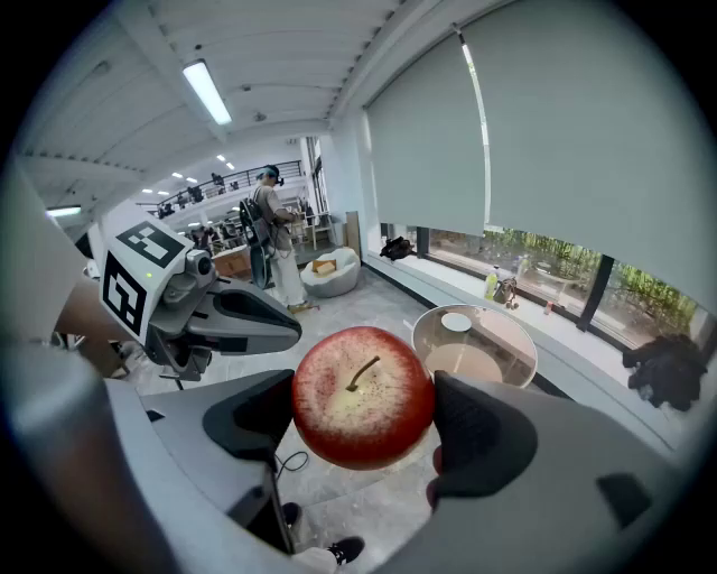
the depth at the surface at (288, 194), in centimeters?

677 centimeters

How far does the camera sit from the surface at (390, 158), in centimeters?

191 centimeters

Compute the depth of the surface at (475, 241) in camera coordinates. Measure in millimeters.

1481 millimeters

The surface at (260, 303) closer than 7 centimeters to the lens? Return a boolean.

False

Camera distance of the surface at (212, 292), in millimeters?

144 millimeters

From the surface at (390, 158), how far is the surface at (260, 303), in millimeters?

2531 millimeters

